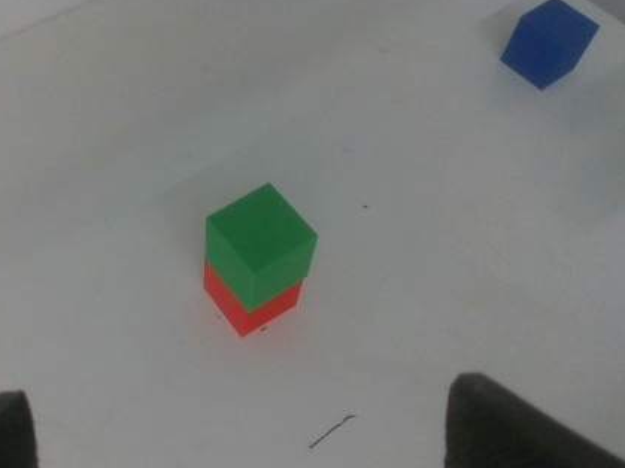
Input: how far sideways is the green cube from the tool tip
(Unit: millimetres) A rough figure will do.
Output: right by 19mm
Input: Left or right: where is the short dark scratch at pixel <351, 416> relative to the jaws?
Output: right
Input: Along the tool's pointing axis, how far past the tip is the short dark scratch at pixel <351, 416>? (Unit: millimetres) A rough figure will do.
Output: 278mm
